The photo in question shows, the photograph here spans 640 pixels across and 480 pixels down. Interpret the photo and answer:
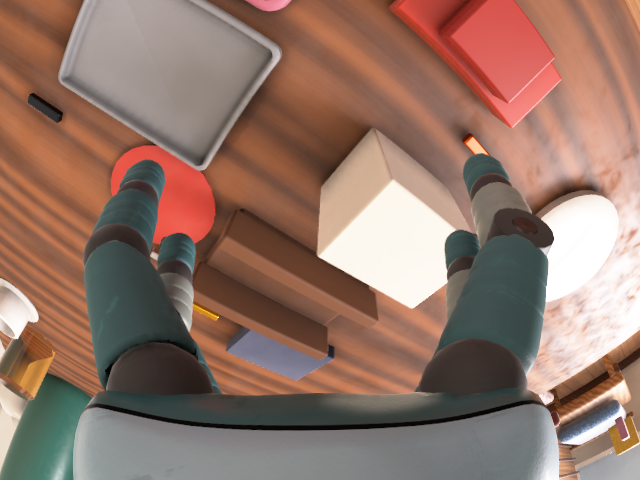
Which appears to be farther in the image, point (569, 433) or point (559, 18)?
point (569, 433)

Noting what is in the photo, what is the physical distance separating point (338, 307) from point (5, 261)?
0.552 meters

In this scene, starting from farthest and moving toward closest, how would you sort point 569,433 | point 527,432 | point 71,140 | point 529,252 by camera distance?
point 569,433, point 71,140, point 529,252, point 527,432

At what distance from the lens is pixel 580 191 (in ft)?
0.838

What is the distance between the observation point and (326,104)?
0.230m

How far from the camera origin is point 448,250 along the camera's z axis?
0.432 feet

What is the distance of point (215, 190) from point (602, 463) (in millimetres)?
3704

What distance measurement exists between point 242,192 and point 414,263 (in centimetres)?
16.2

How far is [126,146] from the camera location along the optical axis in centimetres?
25.1

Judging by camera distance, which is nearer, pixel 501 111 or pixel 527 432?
pixel 527 432

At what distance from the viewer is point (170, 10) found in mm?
177

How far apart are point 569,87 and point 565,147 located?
0.059 m

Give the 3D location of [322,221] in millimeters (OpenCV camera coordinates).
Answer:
(2, -13, 227)

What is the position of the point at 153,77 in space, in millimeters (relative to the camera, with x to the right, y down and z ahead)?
(-131, -128, 210)

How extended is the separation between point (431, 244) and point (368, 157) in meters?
0.072

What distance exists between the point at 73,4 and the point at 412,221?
0.323 metres

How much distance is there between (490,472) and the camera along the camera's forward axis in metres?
0.026

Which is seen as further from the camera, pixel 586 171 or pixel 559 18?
pixel 586 171

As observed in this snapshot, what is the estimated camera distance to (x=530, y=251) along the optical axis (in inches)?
2.46

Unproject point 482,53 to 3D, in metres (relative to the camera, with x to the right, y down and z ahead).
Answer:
(0.095, -0.109, 0.151)

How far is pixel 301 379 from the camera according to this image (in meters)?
0.491

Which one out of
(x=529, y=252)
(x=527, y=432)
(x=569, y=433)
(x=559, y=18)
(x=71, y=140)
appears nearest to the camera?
(x=527, y=432)

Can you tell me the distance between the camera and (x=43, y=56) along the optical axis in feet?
0.615
